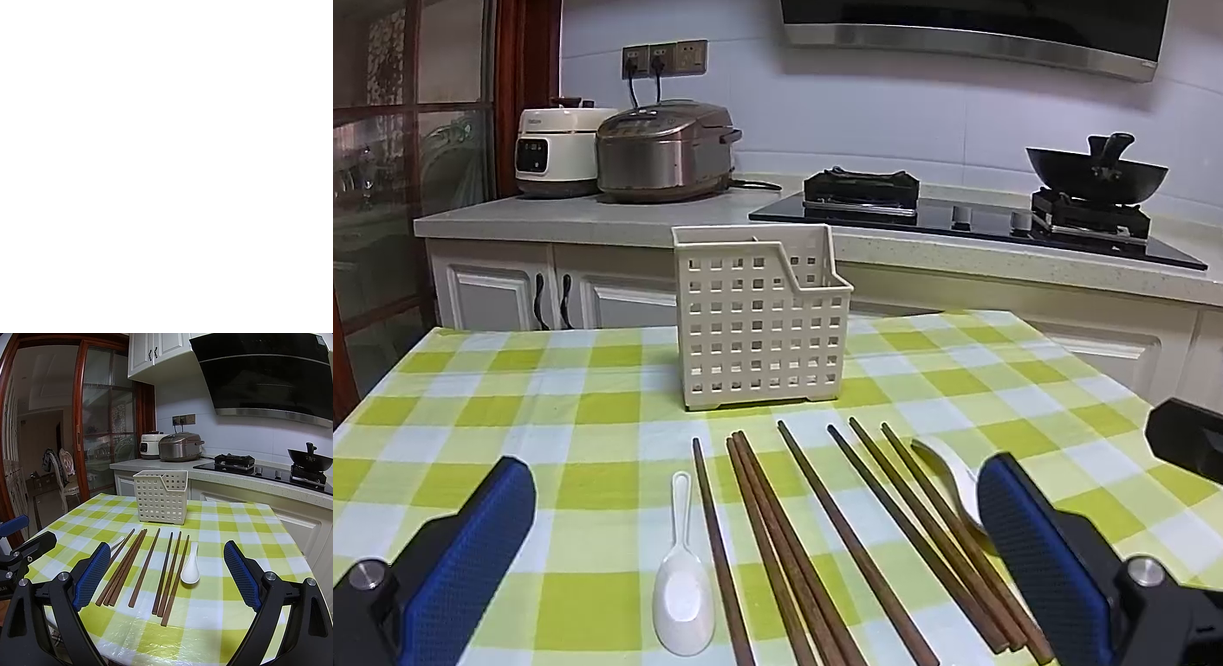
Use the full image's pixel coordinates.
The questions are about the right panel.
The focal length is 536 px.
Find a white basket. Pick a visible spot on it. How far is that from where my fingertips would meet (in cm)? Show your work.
Where the fingertips would meet: pixel (754, 451), depth ≈ 13.1 cm
White basket: pixel (758, 320), depth ≈ 44.5 cm
Ahead = object depth − fingertip depth = 44.5 − 13.1 = 31.4 cm
Right of the fingertips ≈ 0.2 cm
Down from the fingertips ≈ -2.7 cm
Total distance = √(ahead² + right² + down²) = √(31.4² + 0.2² + (-2.7)²) = 31.5 cm
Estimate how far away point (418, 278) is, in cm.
122.9
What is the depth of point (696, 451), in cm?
39.9
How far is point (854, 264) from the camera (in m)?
0.78
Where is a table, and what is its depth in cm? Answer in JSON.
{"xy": [551, 398], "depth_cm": 47.2}
